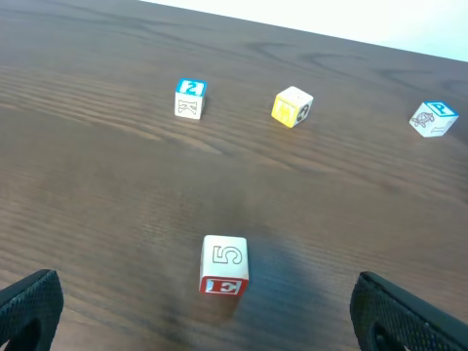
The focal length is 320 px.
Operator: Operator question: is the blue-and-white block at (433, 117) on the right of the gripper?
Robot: yes
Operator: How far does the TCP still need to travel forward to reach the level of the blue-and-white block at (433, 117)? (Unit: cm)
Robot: 27.6 cm
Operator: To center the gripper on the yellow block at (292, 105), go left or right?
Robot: right
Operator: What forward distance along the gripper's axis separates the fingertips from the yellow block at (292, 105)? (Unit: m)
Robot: 0.268 m
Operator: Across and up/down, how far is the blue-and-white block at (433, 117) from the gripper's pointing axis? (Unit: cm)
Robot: right 25.8 cm, then down 2.4 cm
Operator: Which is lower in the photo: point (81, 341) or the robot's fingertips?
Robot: point (81, 341)
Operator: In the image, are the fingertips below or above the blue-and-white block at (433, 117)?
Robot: below
